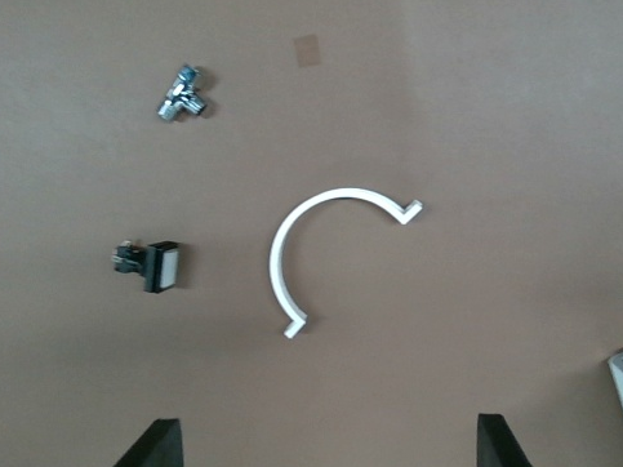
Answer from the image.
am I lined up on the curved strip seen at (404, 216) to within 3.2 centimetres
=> no
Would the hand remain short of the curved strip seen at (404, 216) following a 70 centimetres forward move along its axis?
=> no
